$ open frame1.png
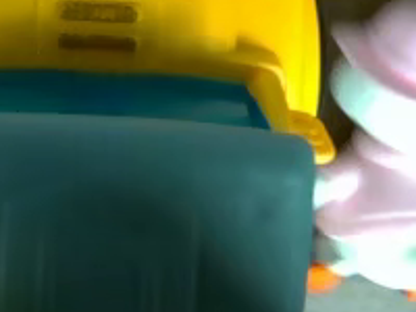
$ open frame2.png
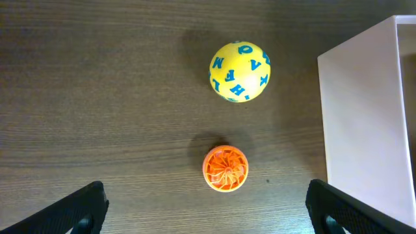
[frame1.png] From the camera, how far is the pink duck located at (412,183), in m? 0.271
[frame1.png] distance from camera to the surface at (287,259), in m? 0.074
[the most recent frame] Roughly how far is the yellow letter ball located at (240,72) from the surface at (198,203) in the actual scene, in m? 0.161
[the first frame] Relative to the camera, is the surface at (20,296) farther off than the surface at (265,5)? No
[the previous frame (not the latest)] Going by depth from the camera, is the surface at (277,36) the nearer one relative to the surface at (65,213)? No
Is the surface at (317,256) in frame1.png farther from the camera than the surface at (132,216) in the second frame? Yes
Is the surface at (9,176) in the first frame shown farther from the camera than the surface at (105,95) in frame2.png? No
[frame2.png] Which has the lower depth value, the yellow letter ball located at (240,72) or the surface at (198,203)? yellow letter ball located at (240,72)
